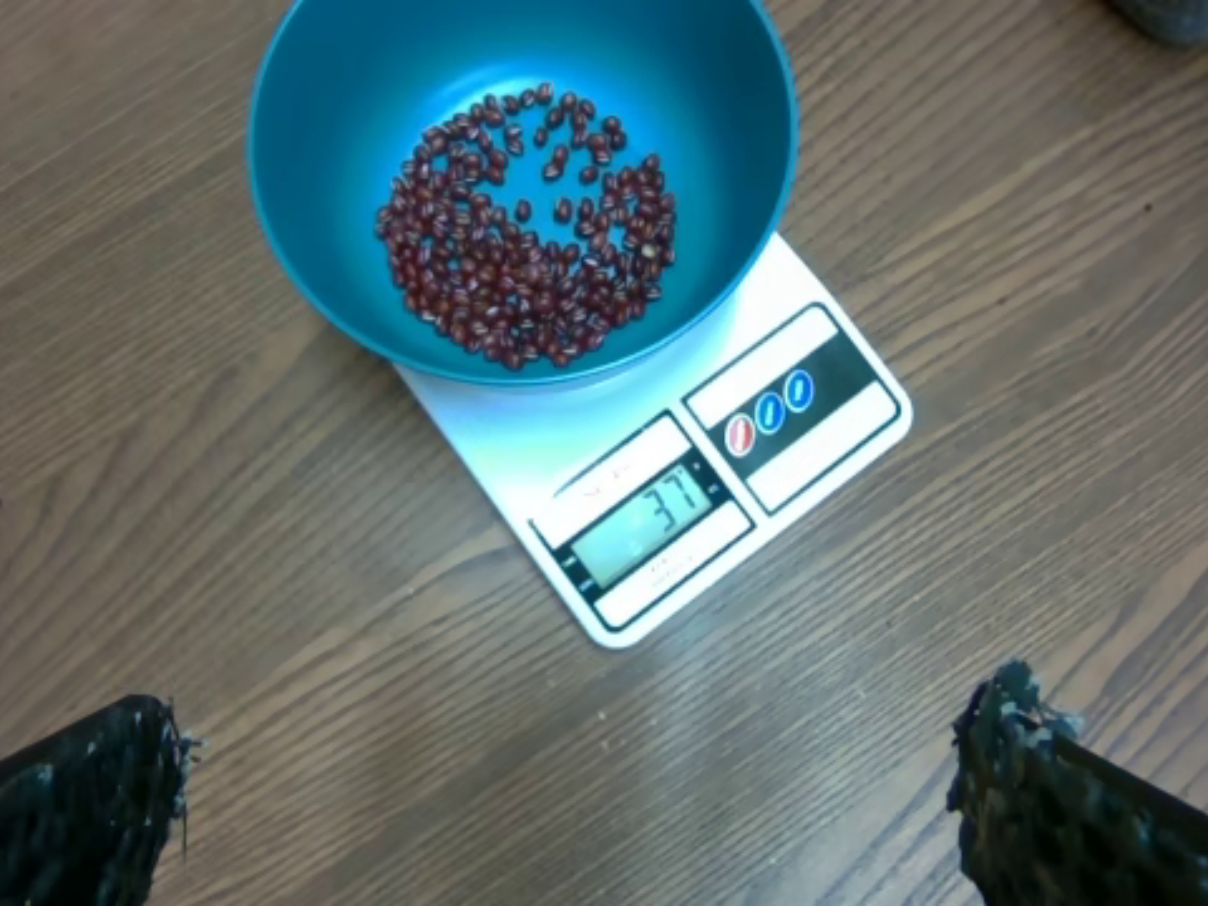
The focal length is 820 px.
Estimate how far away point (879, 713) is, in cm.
30.7
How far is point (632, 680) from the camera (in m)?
0.312
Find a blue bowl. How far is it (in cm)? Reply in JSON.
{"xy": [381, 64], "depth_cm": 29.0}
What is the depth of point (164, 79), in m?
0.373
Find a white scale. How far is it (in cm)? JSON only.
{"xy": [650, 469], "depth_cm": 30.7}
